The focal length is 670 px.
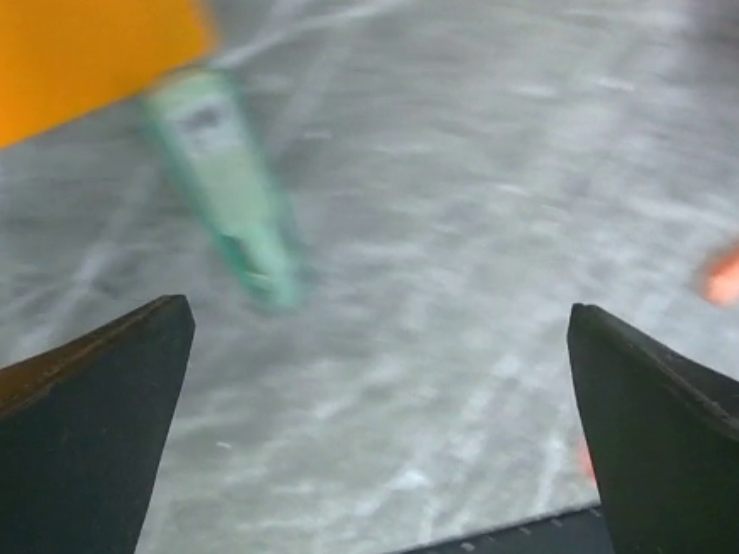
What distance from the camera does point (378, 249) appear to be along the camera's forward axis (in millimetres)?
250

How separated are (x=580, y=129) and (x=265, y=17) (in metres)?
0.149

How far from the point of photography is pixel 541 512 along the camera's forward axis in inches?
16.40

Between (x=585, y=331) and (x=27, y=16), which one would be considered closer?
(x=585, y=331)

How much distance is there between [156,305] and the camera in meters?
0.139

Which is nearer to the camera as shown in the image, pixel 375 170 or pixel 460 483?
pixel 375 170

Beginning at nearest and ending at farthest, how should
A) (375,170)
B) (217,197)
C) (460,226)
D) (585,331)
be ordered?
(585,331), (217,197), (375,170), (460,226)

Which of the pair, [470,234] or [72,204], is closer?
[72,204]

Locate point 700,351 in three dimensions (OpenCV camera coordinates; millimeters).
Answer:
(221, 50, 433)

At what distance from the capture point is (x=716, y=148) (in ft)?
1.101

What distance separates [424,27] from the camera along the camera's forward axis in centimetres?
21.6

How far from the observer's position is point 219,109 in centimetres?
18.6

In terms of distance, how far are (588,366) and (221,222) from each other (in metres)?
0.125

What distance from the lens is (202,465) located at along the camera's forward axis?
0.255m

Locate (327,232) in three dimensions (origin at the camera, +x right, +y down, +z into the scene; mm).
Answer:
(-14, -16, 235)

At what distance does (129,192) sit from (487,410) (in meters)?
0.212

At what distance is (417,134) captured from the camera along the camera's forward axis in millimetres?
235

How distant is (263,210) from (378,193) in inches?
1.75

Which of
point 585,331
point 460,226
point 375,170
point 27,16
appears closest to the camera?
point 585,331

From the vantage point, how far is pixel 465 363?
30.8 centimetres

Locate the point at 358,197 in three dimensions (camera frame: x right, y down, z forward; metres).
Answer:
(-0.004, -0.028, 0.234)

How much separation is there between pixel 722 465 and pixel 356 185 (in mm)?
171
